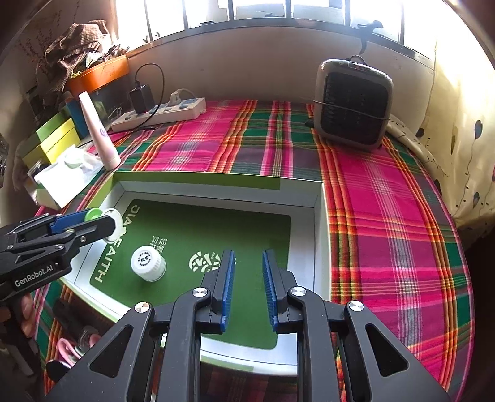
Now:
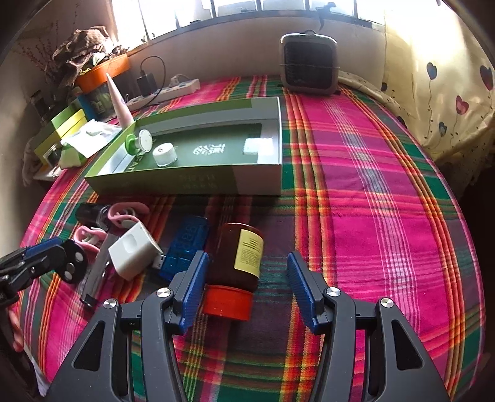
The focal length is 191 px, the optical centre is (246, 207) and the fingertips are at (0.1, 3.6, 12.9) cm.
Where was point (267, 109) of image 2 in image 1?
[300, 193]
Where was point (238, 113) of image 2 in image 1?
[258, 194]
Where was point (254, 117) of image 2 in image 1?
[280, 202]
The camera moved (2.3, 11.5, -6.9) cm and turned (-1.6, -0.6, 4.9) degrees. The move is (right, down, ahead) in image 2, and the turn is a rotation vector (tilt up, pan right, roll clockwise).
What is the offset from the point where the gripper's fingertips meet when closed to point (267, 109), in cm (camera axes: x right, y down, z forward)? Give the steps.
In image 1: (300, 193)
Lens distortion: too large to triangulate
Depth ≈ 23.8 cm
Right of the camera ≈ 2.9 cm
Down from the camera ≈ -13.6 cm
From the fingertips = (right, down, depth) − fingertips = (2.9, -13.6, 23.8) − (0.1, 3.6, 12.9) = (2.8, -17.2, 10.9) cm
Between the fingers? no
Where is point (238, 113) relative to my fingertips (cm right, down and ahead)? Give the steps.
In image 1: (258, 194)
Lens distortion: too large to triangulate
Depth ≈ 24.8 cm
Right of the camera ≈ -1.1 cm
Down from the camera ≈ -13.4 cm
From the fingertips = (right, down, depth) − fingertips = (-1.1, -13.4, 24.8) − (0.1, 3.6, 12.9) = (-1.2, -17.0, 11.9) cm
Between the fingers? no
